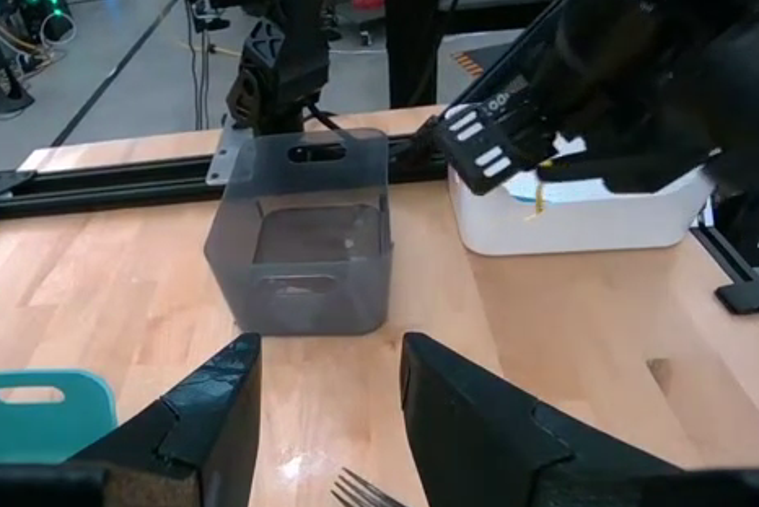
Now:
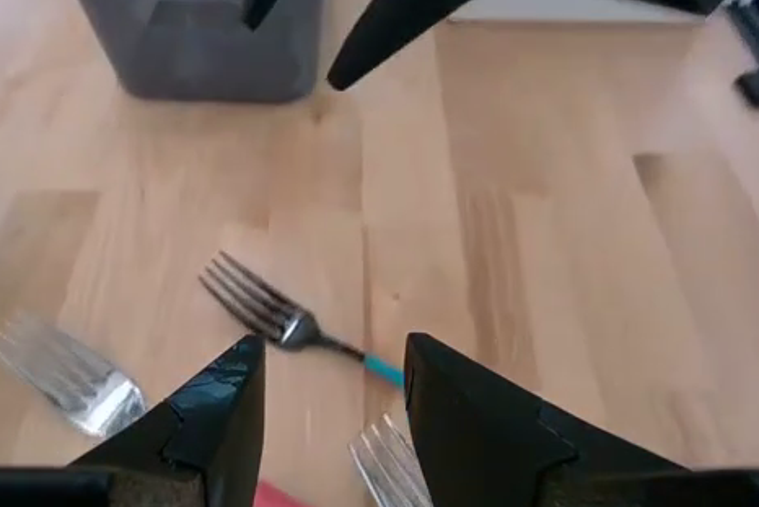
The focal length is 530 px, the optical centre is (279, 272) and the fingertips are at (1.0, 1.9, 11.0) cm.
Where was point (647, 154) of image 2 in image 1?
[657, 359]
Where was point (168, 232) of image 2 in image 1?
[296, 450]
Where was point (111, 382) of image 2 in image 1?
out of view
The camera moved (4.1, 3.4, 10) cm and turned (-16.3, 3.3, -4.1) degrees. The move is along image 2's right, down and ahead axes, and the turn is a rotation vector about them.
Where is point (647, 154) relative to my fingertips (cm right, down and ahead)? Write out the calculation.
Match in image 1: (657, 359)
Lens distortion: small
Without the rotation = (657, 359) rotated by (16.3, -3.3, 4.1) degrees = (607, 231)
Disparity in y = 231 − 154 = 77 px
Pixels from centre = 231 − 272 = -41 px
Depth = (focal length × move down − pixels from centre × move ahead) ÷ disparity = (530 × 3.4 − (-41) × 10) ÷ 77 = (1802 − (-410)) ÷ 77 = 2212 ÷ 77 = 28.7 cm
Right of the camera ≈ 20.2 cm
Down from the camera ≈ -6.5 cm
From the fingertips = (right, down, depth) − fingertips = (20.2, -6.5, 28.7) − (1.0, 1.9, 11.0) = (19.2, -8.4, 17.7) cm
Would closing now pinch that exact spot? no
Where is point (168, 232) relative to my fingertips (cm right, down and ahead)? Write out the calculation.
Match in image 1: (296, 450)
Lens distortion: small
Without the rotation = (296, 450) rotated by (16.3, -3.3, 4.1) degrees = (258, 293)
Disparity in x = 258 − 168 = 90 px
Pixels from centre = 258 − 279 = -21 px
Depth = (focal length × move right − pixels from centre × move ahead) ÷ disparity = (530 × 4.1 − (-21) × 10) ÷ 90 = (2173 − (-210)) ÷ 90 = 2383 ÷ 90 = 26.5 cm
Right of the camera = (x − centre x) × depth ÷ focal length = (168 − 279) × 26.5 ÷ 530 = -5.5 cm
Down from the camera = (y − centre y) × depth ÷ focal length = (232 − 272) × 26.5 ÷ 530 = -2.0 cm
From the fingertips = (right, down, depth) − fingertips = (-5.5, -2.0, 26.5) − (1.0, 1.9, 11.0) = (-6.5, -3.9, 15.5) cm
Would closing now pinch that exact spot? no
